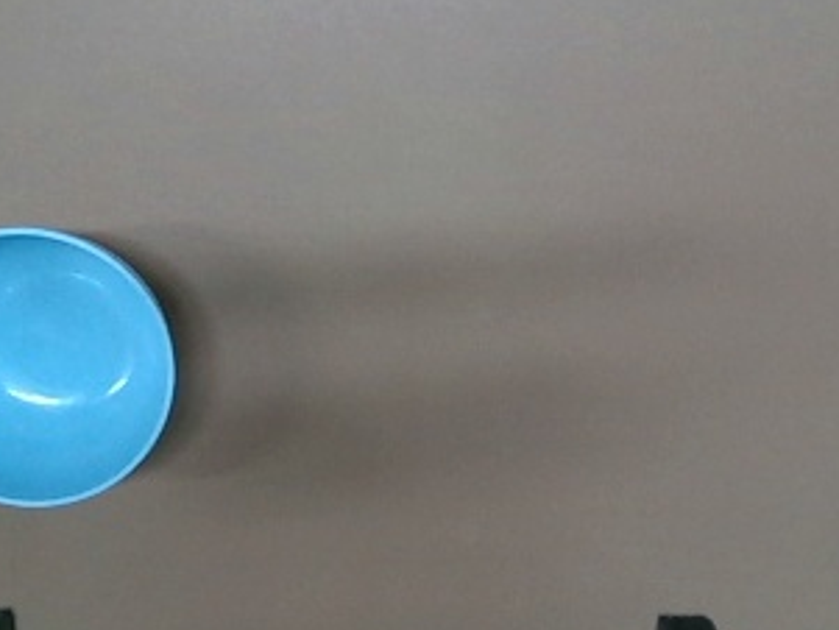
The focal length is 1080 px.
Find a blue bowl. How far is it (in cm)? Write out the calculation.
Pixel: (26, 344)
Opposite edges: (27, 229), (27, 505)
Apparent size = 505 − 229 = 276 px
True size ≈ 13.0 cm
Distance = focal length × true size ÷ apparent size = 1080 × 13.0 ÷ 276 = 50.9 cm
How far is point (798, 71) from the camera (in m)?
0.54
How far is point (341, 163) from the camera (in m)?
0.54
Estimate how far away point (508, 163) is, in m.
0.54
